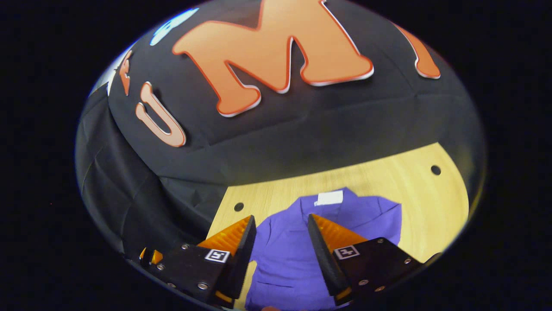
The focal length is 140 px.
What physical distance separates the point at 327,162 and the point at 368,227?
274 millimetres

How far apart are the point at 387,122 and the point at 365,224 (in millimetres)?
319

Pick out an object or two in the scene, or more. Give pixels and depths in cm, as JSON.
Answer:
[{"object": "shirt", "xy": [293, 246], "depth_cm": 30.1}]

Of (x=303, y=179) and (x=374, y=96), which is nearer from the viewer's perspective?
(x=374, y=96)

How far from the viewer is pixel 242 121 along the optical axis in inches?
12.31

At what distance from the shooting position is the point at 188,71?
192 mm

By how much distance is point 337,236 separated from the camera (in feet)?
0.290

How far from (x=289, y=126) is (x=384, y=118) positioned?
0.840 ft

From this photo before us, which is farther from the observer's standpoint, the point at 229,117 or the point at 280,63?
the point at 229,117

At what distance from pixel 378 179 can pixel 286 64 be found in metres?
0.478

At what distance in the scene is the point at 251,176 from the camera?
0.552 metres

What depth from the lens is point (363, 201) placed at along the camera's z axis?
34.6cm

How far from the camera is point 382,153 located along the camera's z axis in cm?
38.5

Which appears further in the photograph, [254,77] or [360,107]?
[360,107]

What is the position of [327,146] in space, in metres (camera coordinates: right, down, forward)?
(0.144, -0.041, 0.374)

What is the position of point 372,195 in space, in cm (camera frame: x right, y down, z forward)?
(30.1, 13.0, 34.5)

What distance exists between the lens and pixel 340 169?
0.500 metres

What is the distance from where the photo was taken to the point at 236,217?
497 mm
